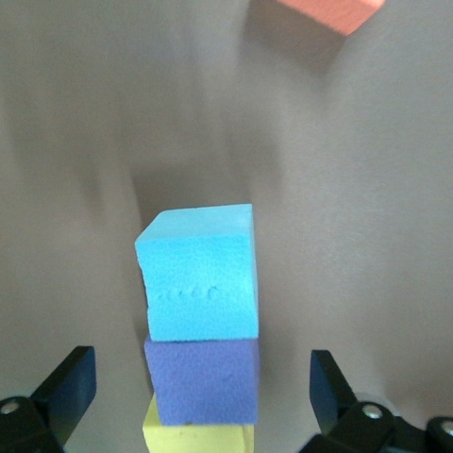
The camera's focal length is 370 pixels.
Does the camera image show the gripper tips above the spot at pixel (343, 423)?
yes
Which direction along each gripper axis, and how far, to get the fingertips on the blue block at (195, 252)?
0.004 m left, 0.051 m up, 0.014 m forward
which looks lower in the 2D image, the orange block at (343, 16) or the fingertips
the fingertips
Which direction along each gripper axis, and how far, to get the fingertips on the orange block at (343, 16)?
0.067 m right, 0.164 m up, 0.024 m forward
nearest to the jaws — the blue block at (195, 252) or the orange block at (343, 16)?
the blue block
